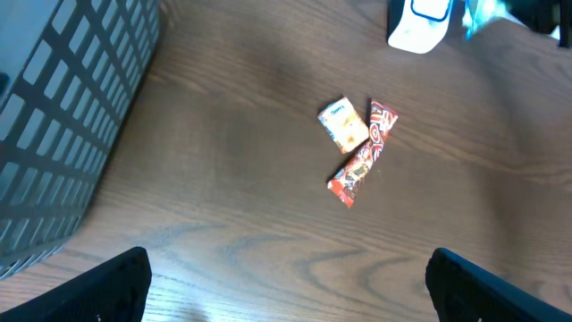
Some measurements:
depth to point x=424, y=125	20.3 in
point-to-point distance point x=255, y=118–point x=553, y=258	23.7 in
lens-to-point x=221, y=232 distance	15.8 in
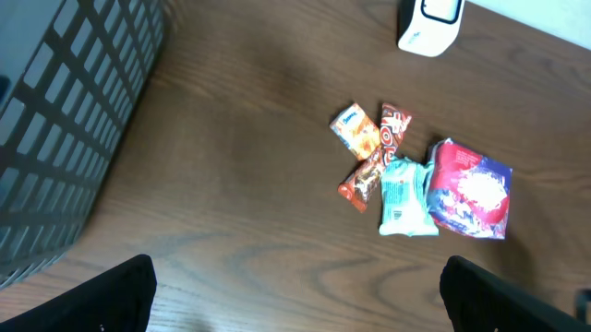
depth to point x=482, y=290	3.0 in
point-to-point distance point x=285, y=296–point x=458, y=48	21.0 in
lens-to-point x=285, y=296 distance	15.9 in
